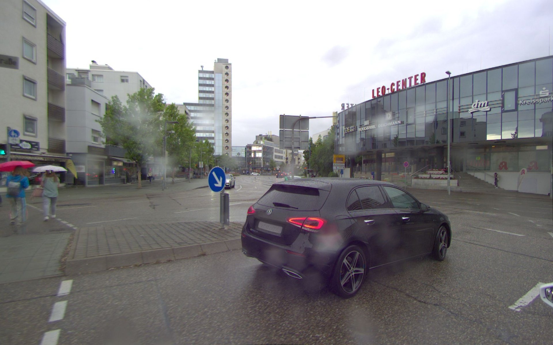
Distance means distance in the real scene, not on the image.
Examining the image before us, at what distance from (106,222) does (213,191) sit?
13.0 ft

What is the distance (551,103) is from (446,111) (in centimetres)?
832

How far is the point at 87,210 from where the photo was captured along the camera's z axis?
1031 cm

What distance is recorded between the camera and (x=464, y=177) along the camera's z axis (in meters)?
33.0

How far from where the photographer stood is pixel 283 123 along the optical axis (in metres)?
20.9

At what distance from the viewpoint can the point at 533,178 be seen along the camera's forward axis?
98.4ft

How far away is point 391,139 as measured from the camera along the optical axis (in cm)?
3211

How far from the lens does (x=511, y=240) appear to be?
22.2 ft

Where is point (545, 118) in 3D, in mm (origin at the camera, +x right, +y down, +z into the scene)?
(23994, -4887, 25511)

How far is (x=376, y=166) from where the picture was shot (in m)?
43.8

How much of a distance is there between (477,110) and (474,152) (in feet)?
22.7

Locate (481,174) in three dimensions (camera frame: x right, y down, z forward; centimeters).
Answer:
(2378, 3, 3326)

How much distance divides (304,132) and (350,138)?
26.0 m

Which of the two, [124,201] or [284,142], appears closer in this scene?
[124,201]

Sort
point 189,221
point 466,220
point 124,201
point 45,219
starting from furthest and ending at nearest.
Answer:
point 124,201, point 466,220, point 45,219, point 189,221

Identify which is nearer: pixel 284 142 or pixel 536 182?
pixel 284 142

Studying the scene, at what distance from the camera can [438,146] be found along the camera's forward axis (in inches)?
1379

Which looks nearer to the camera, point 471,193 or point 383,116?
point 471,193

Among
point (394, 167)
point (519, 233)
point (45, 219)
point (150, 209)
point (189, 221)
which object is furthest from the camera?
point (394, 167)

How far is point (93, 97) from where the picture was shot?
92.6 ft

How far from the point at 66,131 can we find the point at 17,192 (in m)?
22.2

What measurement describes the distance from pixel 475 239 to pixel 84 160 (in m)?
30.4

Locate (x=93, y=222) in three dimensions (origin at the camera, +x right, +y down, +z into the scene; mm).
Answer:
(-5370, 1336, 8223)
